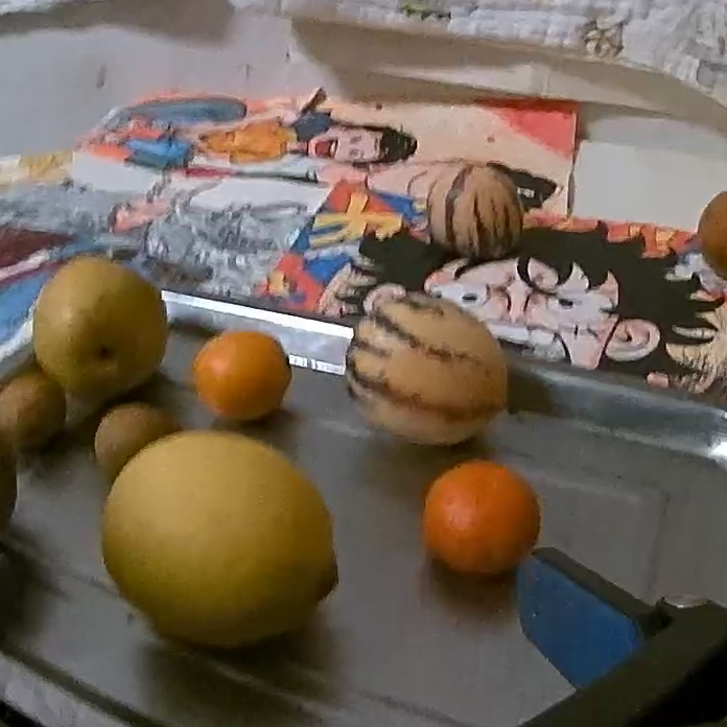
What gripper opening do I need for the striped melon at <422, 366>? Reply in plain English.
About 2.2 in.
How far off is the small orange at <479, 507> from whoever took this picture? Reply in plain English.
Its depth is about 8.1 in.
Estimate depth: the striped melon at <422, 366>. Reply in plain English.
About 9.5 in.
